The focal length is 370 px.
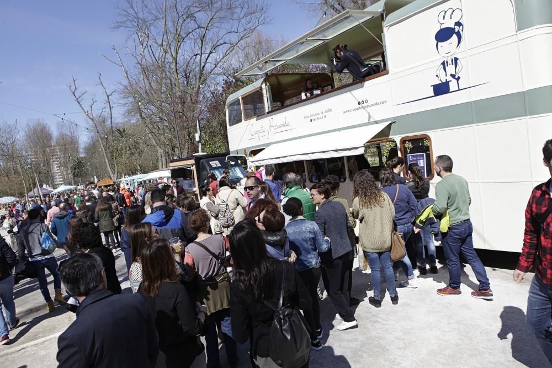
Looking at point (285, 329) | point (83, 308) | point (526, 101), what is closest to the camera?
point (83, 308)

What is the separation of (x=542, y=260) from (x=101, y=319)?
2.78 metres

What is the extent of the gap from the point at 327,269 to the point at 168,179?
28478mm

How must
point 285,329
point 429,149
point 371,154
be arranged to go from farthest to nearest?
point 371,154, point 429,149, point 285,329

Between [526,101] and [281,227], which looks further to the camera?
[526,101]

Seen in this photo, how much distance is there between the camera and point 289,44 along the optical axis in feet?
27.8

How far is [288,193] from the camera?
532cm

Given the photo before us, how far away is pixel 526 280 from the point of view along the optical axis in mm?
5195

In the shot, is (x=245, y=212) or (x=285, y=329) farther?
(x=245, y=212)

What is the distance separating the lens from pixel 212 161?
1449cm

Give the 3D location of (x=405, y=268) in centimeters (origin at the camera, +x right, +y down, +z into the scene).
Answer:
(191, 125, 539)

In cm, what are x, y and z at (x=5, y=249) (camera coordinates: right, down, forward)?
(-385, 93, 523)

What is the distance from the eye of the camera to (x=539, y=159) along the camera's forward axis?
5039 millimetres

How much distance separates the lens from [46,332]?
5676mm

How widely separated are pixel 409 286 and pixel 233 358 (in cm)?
289

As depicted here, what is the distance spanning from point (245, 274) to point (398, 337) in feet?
8.27

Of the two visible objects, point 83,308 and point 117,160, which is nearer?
point 83,308

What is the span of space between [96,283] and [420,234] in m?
5.07

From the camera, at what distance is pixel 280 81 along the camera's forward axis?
11383 millimetres

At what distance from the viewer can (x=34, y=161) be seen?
124 feet

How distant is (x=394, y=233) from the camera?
4.86m

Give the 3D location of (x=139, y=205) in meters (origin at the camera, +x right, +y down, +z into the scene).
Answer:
(-1.82, 0.29, 4.89)

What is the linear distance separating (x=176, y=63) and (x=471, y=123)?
2860cm
